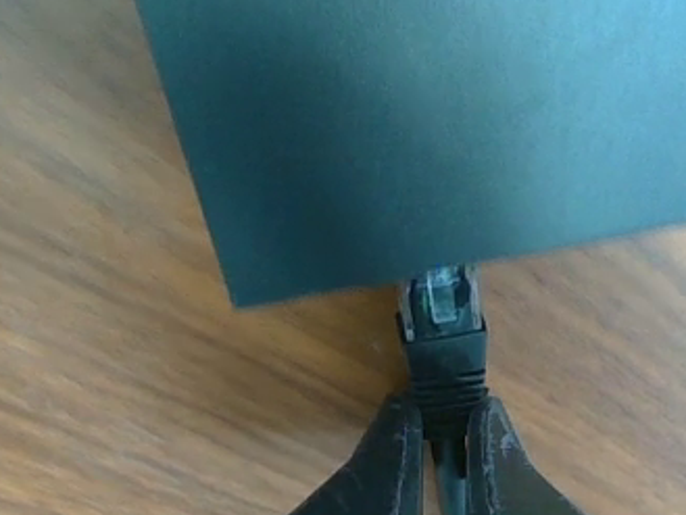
The camera is separated from the spot at column 301, row 153 by 100 millimetres.
The camera is separated from the spot at column 649, row 111 by 96 millimetres.
Relative to the camera, the spot at column 516, row 69 sits at a depth of 94 millimetres.
The range from the camera to the spot at column 172, row 470 is 155 millimetres.
